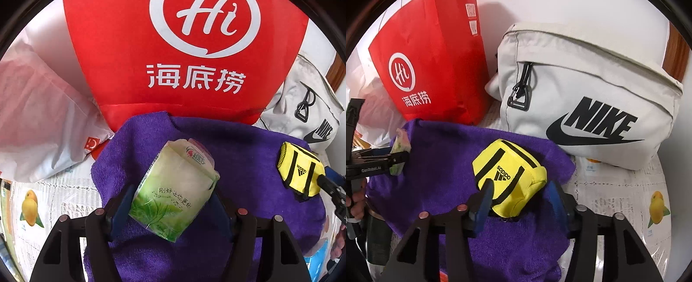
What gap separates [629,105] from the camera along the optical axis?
4.71 inches

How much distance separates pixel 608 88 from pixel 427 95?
0.875ft

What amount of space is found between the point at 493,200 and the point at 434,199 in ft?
0.356

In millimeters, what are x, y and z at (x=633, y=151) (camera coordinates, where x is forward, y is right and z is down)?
(143, 166, 12)

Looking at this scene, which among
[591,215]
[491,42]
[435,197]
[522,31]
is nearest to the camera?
[591,215]

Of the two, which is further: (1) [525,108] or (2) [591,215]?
(1) [525,108]

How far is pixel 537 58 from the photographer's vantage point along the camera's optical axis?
5.54 inches

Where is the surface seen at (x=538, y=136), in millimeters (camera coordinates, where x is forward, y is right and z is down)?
(186, 27, -6)

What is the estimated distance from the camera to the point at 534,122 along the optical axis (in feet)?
0.580

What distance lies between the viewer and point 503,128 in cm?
22.4

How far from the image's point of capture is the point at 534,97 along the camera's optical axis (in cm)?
16.3

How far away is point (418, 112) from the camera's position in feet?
0.736

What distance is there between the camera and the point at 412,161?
20.7cm

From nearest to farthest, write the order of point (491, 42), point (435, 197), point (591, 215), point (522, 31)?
point (591, 215) → point (522, 31) → point (435, 197) → point (491, 42)

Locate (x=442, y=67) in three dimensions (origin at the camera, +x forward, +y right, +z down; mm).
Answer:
(145, -107, -103)

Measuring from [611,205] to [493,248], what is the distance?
17.4cm

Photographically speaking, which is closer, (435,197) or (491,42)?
(435,197)

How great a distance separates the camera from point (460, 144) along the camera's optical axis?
0.223 metres

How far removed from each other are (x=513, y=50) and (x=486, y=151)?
0.487ft

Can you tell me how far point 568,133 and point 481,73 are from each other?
0.190m

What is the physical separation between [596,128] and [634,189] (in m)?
0.135

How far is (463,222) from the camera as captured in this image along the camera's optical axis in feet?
0.214

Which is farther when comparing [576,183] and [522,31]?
[576,183]
